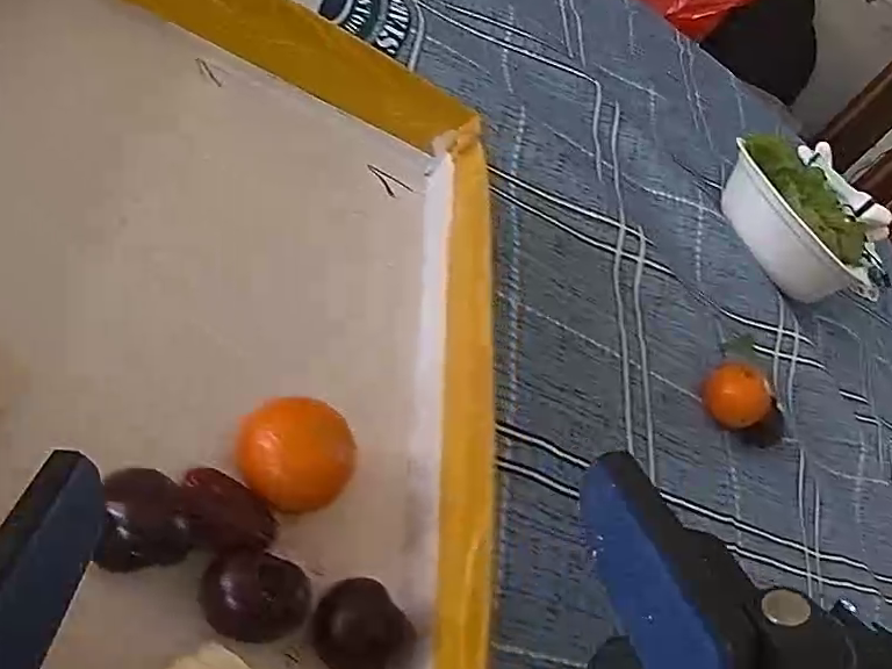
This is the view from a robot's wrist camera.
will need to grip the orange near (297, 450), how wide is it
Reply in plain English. 3.5 cm wide.
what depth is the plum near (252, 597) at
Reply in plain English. About 16.5 cm from the camera.
